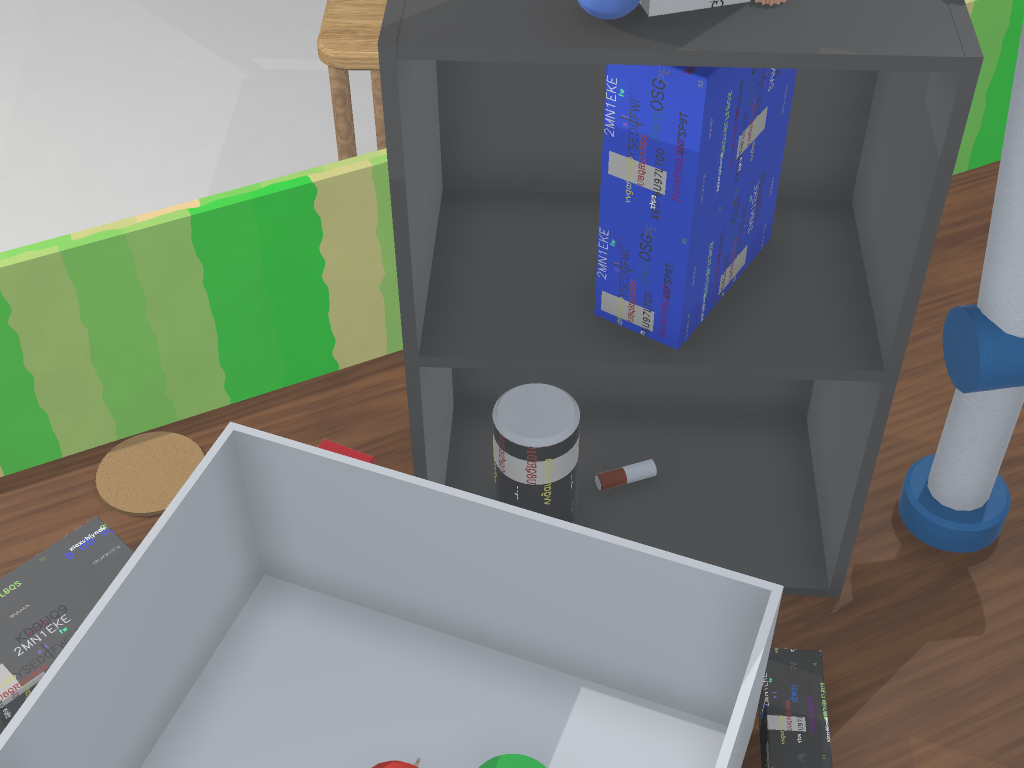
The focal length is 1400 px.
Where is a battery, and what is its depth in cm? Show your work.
Location: (625, 475)
Opposite edges: (596, 483), (655, 466)
Size in the image = sqrt((655 - 596)^2 + (483 - 466)^2) = 61 px
Real size: about 5.3 cm
Depth = focal length * real size / size in the image = 1400 * 5.3 / 61 = 121.6 cm
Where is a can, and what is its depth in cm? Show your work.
Location: (537, 450)
Opposite edges: (493, 453), (578, 453)
Size in the image = 578 - 493 = 85 px
Real size: about 6.4 cm
Depth = focal length * real size / size in the image = 1400 * 6.4 / 85 = 105.4 cm
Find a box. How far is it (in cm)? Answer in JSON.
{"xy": [685, 189], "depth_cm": 84.2}
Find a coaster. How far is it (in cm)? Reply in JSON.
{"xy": [146, 472], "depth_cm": 118.1}
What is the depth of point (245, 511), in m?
1.041
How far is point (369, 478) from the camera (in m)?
0.966
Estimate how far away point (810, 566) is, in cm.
109.9
